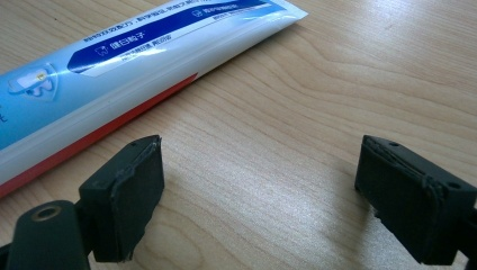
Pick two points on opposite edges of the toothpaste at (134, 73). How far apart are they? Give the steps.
Physical span ≈ 3.7 cm
Opposite edges: (107, 28), (153, 104)
Span in the image = √((153 - 107)² + (104 - 28)²) = 89 px
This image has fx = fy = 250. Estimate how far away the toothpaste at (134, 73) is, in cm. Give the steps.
Distance from the camera = focal length · physical span / span in the image = 250 · 3.7 / 89 = 10.4 cm
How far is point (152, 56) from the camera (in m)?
0.10
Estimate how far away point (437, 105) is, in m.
0.12
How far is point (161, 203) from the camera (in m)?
0.10
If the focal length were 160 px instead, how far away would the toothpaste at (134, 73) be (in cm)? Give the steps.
Distance from the camera = focal length · physical span / span in the image = 160 · 3.7 / 89 = 6.7 cm
